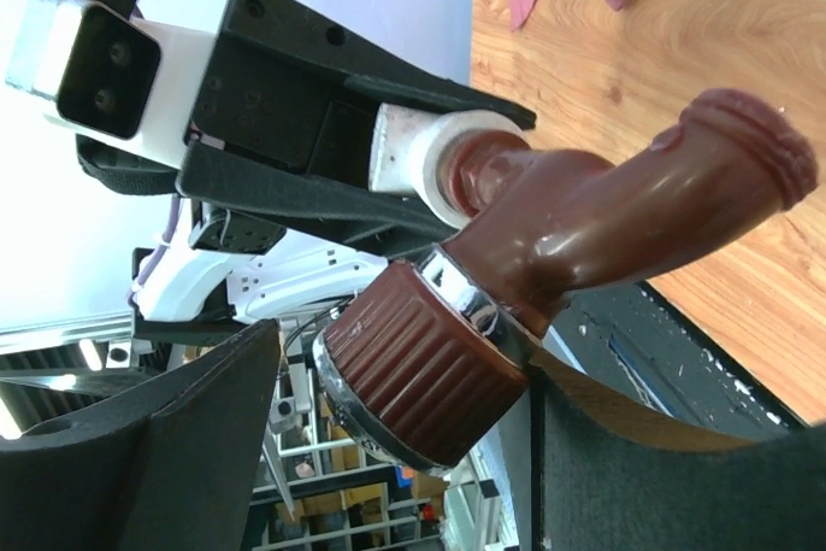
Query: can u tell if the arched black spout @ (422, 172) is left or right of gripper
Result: Not found.
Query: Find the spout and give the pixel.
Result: (670, 201)
